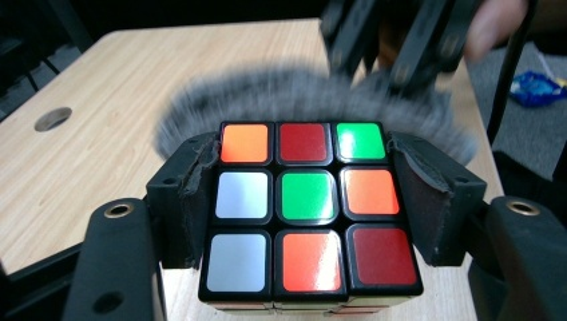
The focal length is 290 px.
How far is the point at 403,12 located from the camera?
0.162 meters

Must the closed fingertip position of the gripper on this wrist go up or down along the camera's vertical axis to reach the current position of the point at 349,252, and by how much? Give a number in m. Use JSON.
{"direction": "down", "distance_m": 0.023}

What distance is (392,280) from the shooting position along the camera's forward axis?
7.5 cm

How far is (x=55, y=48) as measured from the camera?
1974 mm

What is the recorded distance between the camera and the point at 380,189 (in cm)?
9.0

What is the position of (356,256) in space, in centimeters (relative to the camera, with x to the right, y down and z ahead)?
(2.0, 2.6, 7.8)

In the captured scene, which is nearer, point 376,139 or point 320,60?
point 376,139

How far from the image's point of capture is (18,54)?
1.611m

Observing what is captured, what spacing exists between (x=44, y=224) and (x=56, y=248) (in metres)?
0.038

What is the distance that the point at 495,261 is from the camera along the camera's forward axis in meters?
0.063

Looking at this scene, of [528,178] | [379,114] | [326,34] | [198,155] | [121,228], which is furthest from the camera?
[528,178]

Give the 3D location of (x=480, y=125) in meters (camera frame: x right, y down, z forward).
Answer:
(0.187, -0.034, 0.273)

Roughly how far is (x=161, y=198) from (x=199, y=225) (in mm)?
15

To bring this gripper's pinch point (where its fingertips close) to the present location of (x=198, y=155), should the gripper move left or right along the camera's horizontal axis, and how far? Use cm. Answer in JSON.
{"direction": "left", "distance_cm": 3.5}

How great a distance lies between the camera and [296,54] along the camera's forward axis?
40.6 centimetres

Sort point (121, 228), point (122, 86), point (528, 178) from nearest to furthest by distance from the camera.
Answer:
1. point (121, 228)
2. point (528, 178)
3. point (122, 86)

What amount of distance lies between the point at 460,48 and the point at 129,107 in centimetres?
38.1

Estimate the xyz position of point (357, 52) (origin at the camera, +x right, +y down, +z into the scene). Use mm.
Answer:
(40, -59, 157)

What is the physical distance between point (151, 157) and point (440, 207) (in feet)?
0.987

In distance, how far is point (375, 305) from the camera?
0.093 metres

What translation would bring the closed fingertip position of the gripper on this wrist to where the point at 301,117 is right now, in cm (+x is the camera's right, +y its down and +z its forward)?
(-0.2, -2.1, 1.3)

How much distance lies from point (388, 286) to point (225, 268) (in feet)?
0.140

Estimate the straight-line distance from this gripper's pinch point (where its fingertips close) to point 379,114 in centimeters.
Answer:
4.2

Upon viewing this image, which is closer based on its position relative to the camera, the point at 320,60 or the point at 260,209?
the point at 260,209

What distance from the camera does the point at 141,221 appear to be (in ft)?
0.215

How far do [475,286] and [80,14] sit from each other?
1484mm

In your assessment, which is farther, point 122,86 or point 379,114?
point 122,86
